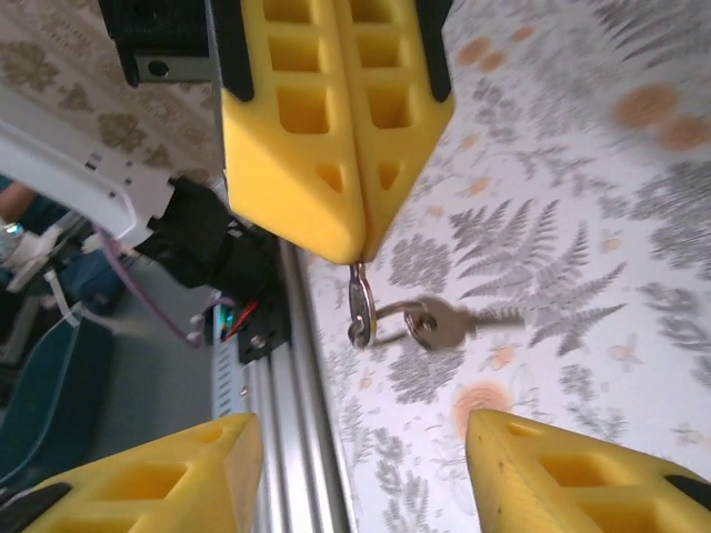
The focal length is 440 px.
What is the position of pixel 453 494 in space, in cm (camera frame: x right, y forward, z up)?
(5.9, 26.7, -14.2)

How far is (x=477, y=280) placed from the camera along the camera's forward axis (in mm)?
331

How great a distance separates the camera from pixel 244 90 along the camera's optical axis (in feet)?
0.265

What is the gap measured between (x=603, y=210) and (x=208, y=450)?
30.2cm

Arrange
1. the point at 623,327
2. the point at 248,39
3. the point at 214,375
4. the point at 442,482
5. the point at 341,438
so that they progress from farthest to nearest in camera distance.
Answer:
the point at 214,375, the point at 341,438, the point at 442,482, the point at 623,327, the point at 248,39

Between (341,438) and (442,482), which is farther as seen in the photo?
(341,438)

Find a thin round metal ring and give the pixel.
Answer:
(361,313)

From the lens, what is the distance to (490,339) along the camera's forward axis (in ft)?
0.989

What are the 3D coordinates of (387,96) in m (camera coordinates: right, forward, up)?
(0.006, 0.092, 0.036)

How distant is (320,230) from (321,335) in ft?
1.072

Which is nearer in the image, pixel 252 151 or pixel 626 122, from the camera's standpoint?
pixel 252 151

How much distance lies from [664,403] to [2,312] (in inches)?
153.68

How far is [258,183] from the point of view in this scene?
0.091 meters

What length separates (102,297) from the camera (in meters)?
0.721

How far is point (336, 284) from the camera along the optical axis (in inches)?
16.86

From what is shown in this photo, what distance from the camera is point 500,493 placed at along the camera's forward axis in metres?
0.073

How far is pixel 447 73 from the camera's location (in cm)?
9.6

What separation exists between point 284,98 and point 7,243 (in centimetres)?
139.1
